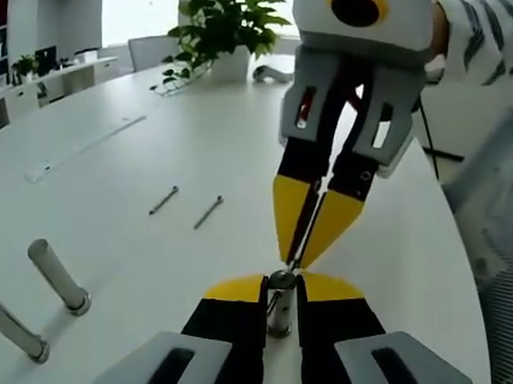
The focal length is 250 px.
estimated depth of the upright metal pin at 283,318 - 14 cm.
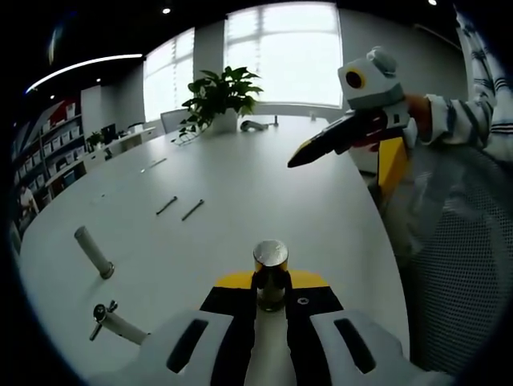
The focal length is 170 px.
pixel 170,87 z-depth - 246 cm.
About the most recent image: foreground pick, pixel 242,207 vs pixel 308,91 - Pixel 242,207.
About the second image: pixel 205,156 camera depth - 47 cm.
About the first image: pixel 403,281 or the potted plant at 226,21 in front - Pixel 403,281.
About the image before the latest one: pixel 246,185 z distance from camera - 30 cm.
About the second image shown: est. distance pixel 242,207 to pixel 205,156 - 30 cm.
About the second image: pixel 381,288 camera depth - 12 cm.
